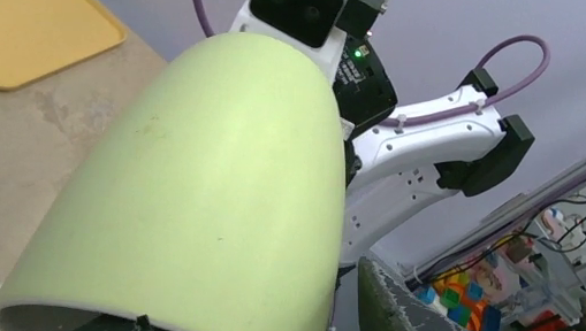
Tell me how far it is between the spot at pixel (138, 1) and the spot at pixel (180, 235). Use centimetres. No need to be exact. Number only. 94
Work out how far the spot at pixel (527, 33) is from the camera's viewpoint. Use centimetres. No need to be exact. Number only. 77
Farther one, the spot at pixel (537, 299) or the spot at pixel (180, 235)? spot at pixel (537, 299)
